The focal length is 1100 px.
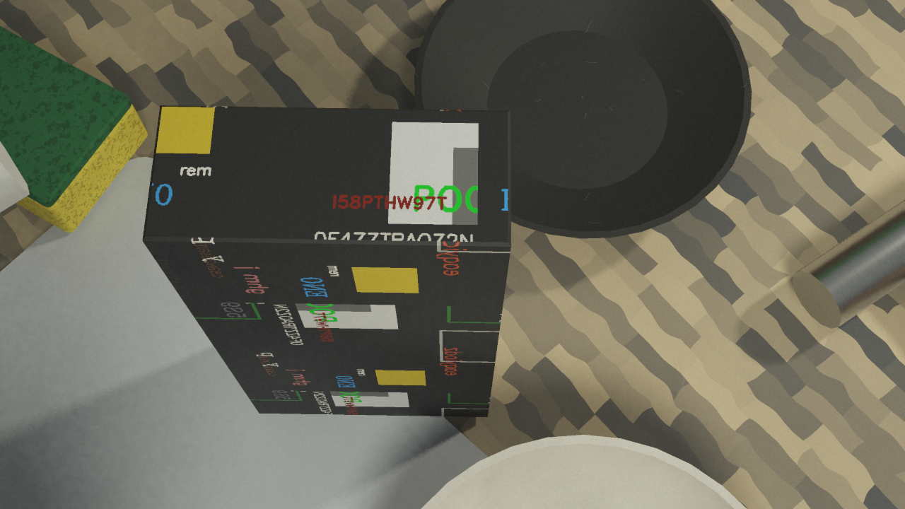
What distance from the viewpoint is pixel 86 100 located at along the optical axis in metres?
0.444

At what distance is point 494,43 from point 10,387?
0.247 meters

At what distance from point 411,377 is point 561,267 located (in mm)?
106

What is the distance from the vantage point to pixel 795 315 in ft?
1.472

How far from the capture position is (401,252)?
270 mm

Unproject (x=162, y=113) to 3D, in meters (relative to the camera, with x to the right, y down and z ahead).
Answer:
(-0.073, -0.036, 0.278)

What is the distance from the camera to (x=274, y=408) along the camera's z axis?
422 millimetres

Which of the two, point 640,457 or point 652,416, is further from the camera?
point 652,416

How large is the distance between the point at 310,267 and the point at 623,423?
194mm

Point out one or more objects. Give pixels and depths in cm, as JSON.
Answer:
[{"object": "box", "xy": [339, 251], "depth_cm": 27.0}]

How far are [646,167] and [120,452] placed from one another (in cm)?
24.3

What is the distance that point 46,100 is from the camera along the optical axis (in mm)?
444

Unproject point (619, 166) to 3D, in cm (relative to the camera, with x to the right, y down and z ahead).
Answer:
(7.1, -3.8, 46.9)

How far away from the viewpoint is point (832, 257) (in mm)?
433

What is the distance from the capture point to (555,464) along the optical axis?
1.268ft

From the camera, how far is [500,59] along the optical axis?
48.8 centimetres

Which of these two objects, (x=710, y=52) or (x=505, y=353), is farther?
(x=710, y=52)

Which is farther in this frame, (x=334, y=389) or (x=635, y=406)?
(x=635, y=406)
